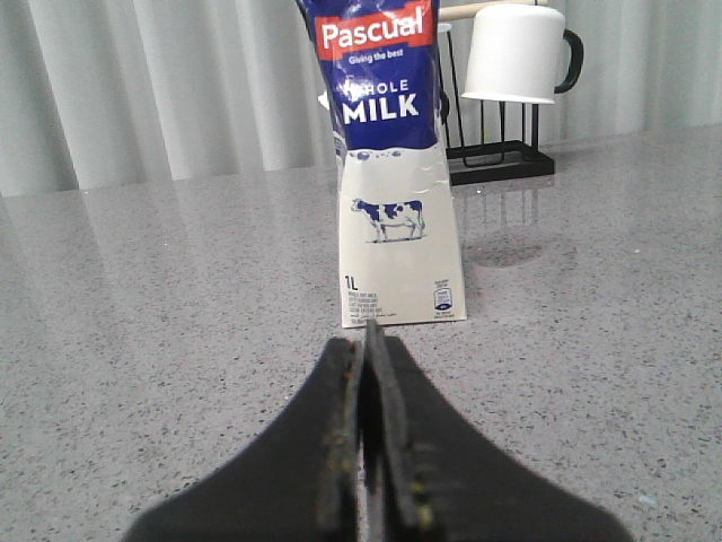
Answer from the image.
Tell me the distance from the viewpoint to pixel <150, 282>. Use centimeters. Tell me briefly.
Roughly 43.8 cm.
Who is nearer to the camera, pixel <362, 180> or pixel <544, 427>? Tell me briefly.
pixel <544, 427>
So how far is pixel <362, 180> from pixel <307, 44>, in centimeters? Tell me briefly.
Approximately 52.1 cm.
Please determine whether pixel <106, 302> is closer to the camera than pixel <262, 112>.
Yes
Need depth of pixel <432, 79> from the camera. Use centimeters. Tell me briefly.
26.9 cm, roughly.
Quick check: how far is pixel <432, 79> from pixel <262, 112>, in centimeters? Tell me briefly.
approx 52.7 cm
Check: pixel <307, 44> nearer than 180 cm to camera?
Yes
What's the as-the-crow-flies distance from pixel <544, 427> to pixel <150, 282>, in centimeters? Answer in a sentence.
They're about 32.0 cm apart.
